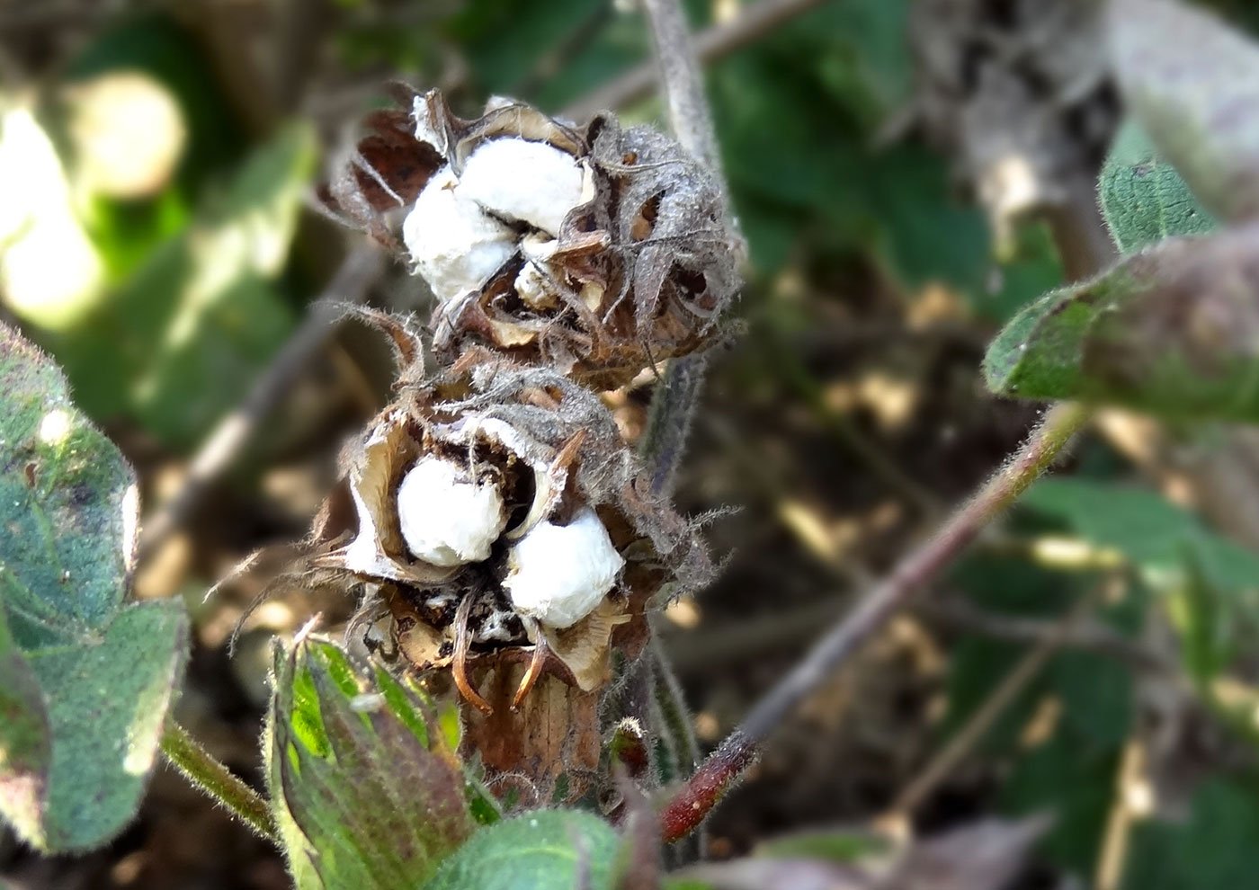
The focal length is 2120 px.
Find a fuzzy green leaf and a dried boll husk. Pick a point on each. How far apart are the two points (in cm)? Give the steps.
Fuzzy green leaf: at (103, 724), depth ~ 20.4 cm
Dried boll husk: at (503, 527), depth ~ 21.5 cm
Gap across the image ~ 4.2 cm
Depth gap = 21.5 - 20.4 = 1.1 cm
Straight-line distance = sqrt(gap across the image**2 + depth gap**2) = sqrt(4.2**2 + 1.1**2) = 4.3 cm
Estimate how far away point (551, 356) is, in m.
0.23
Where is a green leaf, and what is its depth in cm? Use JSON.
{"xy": [198, 305], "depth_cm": 41.0}
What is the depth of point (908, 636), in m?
0.45
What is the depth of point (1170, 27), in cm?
18.0
